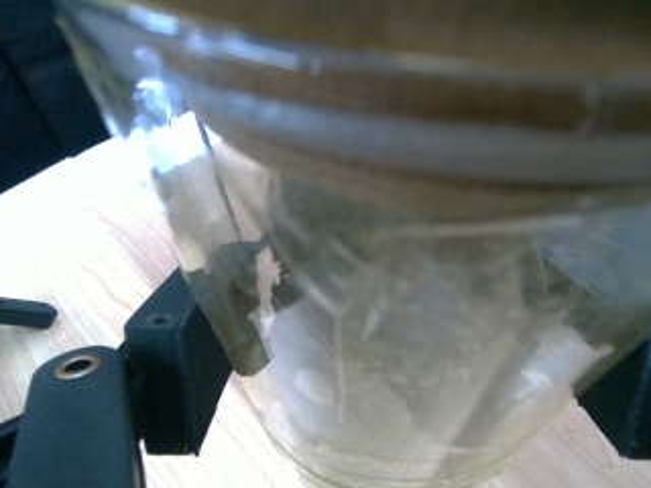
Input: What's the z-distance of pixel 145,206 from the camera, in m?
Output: Somewhere near 0.446 metres.
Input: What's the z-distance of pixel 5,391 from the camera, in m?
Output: Somewhere near 0.337 metres.
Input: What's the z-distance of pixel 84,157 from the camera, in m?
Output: Somewhere near 0.501 metres.
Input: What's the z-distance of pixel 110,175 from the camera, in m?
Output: Somewhere near 0.479 metres.
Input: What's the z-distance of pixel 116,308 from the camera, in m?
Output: Somewhere near 0.375 metres.
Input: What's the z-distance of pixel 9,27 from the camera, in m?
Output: Somewhere near 0.931 metres.
